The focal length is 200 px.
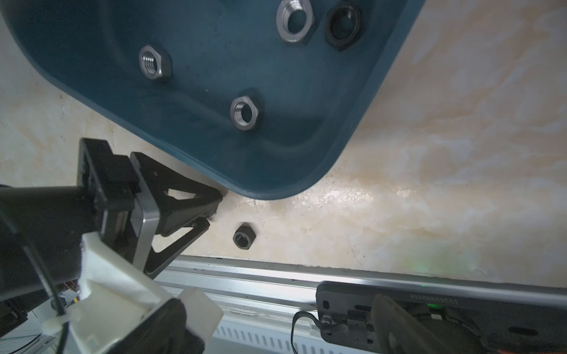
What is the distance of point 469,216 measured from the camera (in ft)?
0.477

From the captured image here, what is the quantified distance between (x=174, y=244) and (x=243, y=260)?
0.290 feet

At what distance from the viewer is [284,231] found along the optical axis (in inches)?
8.05

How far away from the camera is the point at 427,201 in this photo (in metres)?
0.151

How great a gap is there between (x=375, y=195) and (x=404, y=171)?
0.088 feet

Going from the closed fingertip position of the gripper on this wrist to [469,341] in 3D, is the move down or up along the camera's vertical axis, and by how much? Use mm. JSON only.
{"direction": "down", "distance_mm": 46}

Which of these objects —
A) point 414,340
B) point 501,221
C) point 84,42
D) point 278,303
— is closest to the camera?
point 414,340

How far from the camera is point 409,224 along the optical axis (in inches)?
6.35

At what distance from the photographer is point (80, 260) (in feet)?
0.384

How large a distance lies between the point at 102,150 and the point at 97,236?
5.5 cm

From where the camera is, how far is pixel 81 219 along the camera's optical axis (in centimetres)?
11.8

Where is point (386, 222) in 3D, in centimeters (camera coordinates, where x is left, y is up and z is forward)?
(-8.9, -2.7, 16.7)

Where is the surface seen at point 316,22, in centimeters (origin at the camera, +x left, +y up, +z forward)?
(-2.5, 10.3, 13.2)

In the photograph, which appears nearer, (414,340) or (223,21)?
(414,340)

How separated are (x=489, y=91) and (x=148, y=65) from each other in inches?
9.89

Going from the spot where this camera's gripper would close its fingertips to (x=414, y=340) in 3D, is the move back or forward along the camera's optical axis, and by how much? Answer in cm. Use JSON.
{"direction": "back", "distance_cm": 2.9}

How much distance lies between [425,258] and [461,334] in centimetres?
4.9

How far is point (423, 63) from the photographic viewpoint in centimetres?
12.4

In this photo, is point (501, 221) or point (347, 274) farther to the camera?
point (347, 274)

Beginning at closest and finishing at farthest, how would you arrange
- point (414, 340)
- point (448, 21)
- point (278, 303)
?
point (414, 340) < point (448, 21) < point (278, 303)

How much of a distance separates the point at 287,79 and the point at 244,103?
39 millimetres

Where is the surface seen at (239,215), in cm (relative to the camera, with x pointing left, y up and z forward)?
(4.4, -2.9, 21.7)

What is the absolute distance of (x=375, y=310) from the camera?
0.300 feet

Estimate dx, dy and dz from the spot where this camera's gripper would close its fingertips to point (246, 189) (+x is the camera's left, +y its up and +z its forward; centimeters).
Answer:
(2.1, 4.9, 2.8)

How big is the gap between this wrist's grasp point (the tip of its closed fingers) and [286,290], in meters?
0.146

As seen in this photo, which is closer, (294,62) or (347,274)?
(294,62)

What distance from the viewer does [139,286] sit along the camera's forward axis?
11.2 cm
